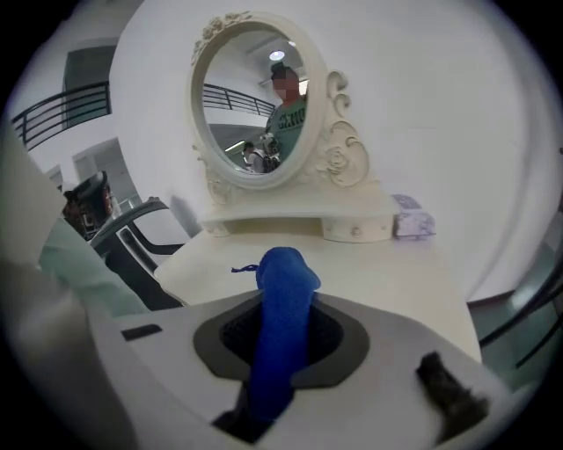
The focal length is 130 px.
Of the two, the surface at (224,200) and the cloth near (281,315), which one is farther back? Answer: the surface at (224,200)
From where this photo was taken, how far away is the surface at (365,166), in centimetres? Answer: 31 centimetres
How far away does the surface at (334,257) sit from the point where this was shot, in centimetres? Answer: 30 centimetres
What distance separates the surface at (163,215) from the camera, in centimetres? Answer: 64 centimetres
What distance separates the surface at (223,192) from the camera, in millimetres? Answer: 556 millimetres
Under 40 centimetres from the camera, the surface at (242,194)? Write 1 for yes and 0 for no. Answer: 0
